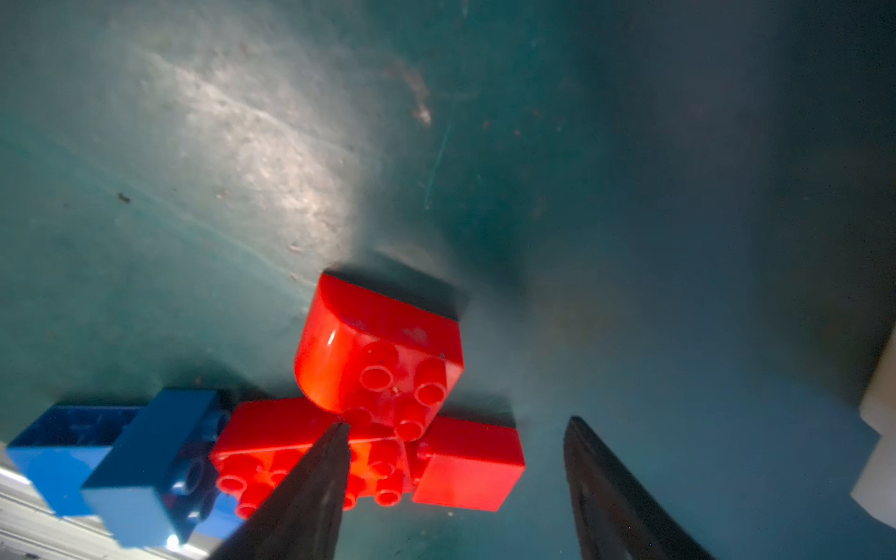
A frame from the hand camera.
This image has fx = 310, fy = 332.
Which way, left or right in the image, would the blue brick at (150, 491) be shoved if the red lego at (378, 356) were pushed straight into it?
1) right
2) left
2)
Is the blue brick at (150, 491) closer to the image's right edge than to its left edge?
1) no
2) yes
1)
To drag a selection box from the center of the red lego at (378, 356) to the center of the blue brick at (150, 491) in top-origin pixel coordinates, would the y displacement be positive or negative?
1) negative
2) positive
2)
